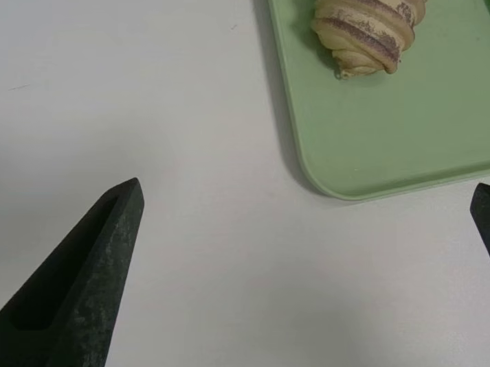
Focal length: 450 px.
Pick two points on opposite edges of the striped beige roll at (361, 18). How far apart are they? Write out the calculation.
True size ≈ 6.6 cm
Edges: (314, 18), (422, 18)
Size in pixels = 422 - 314 = 108 px
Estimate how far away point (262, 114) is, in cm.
27.4
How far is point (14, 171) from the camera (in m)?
0.235
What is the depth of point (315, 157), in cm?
27.8
